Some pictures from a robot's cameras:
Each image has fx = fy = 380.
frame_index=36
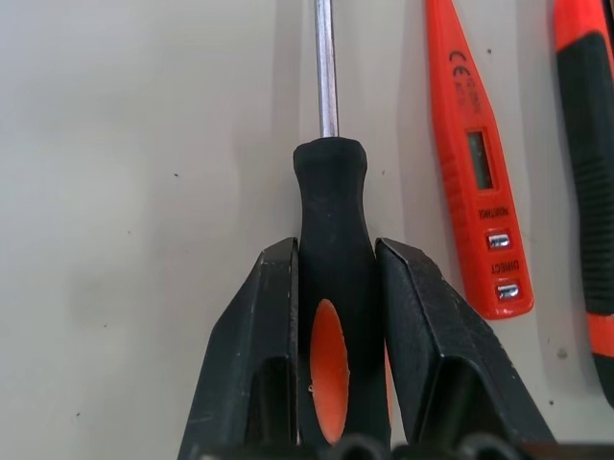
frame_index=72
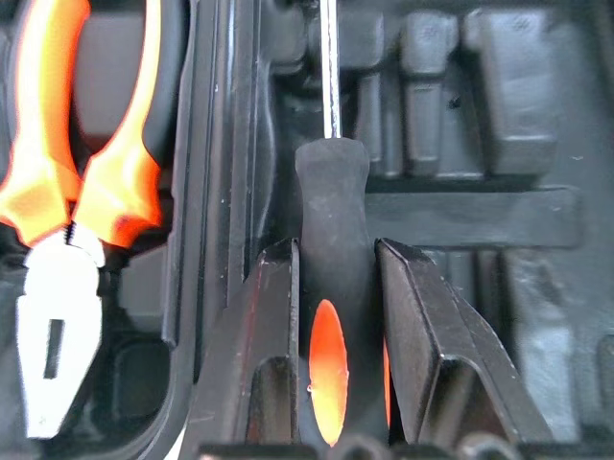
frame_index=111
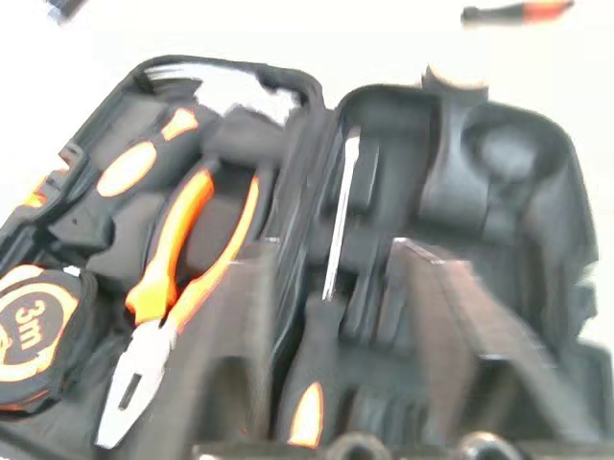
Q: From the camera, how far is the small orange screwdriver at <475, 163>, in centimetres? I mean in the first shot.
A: Looks like 10.6 cm.
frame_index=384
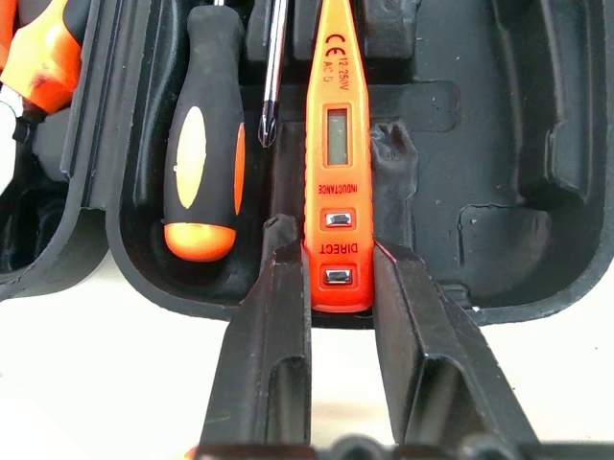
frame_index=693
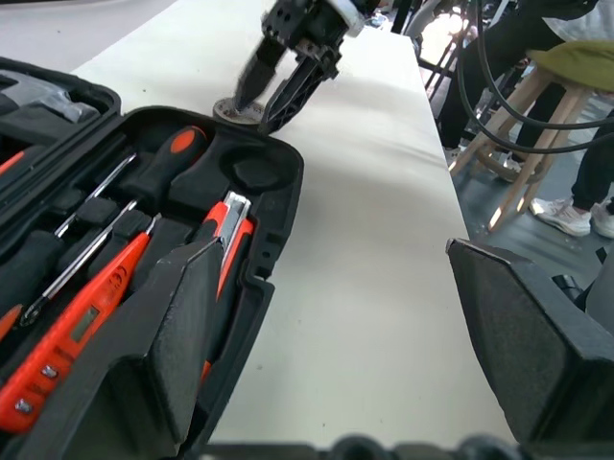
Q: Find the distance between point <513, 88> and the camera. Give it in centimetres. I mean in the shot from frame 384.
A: Approximately 12.9 cm.
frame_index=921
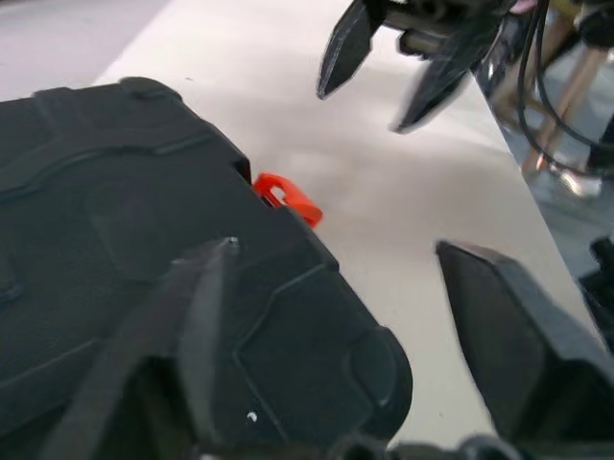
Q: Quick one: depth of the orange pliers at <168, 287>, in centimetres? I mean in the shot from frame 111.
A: Roughly 17.5 cm from the viewpoint.
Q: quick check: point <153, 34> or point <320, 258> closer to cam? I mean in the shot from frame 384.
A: The nearer one is point <320, 258>.
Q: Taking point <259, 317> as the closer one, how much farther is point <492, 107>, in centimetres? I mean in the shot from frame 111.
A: Close to 15.4 cm.
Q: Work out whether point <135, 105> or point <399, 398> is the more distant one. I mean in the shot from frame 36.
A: Farther: point <135, 105>
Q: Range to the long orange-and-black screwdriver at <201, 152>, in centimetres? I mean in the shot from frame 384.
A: Around 11.4 cm.
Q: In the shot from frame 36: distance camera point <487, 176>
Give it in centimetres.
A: The depth is 10.6 cm.
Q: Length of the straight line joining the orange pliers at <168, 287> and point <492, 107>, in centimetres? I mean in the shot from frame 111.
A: Roughly 20.2 cm in a straight line.
